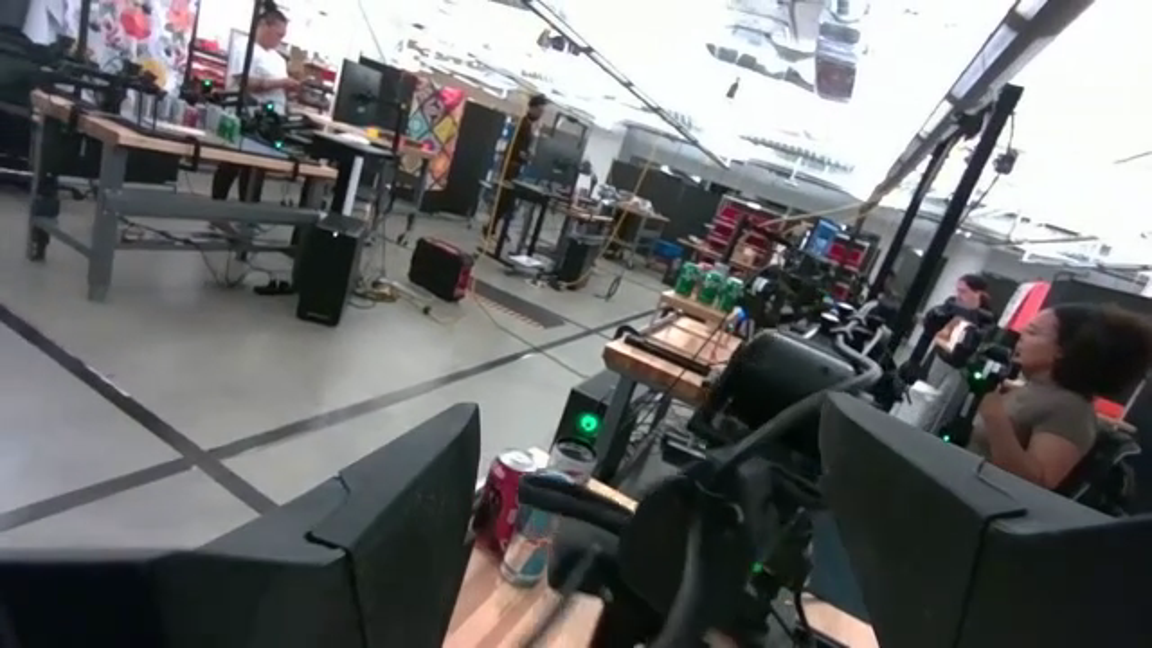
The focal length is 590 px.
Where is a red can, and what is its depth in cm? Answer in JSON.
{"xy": [494, 522], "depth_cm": 72.6}
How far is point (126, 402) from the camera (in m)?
2.287
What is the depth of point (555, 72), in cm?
575.0
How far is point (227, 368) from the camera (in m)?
2.813
